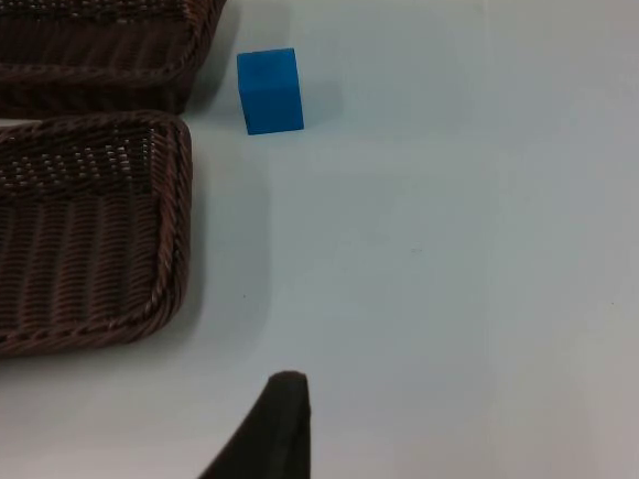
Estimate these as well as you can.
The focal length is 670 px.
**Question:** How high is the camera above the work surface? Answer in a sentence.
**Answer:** The camera is at 15.1 in.

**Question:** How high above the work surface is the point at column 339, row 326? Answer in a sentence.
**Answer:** Its height is 0.0 in.

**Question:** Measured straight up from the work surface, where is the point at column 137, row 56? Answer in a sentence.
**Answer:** It's 0.7 in up.

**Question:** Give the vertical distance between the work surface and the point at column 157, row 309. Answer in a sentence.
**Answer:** It's 2.3 in up.

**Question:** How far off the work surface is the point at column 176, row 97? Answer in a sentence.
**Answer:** It's 1.3 in up.

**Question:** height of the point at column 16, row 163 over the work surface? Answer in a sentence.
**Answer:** It's 1.6 in up.

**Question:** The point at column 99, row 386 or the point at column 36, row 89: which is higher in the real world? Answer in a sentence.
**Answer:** The point at column 36, row 89 is higher.

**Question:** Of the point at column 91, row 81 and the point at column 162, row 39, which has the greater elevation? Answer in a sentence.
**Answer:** The point at column 91, row 81 is higher.

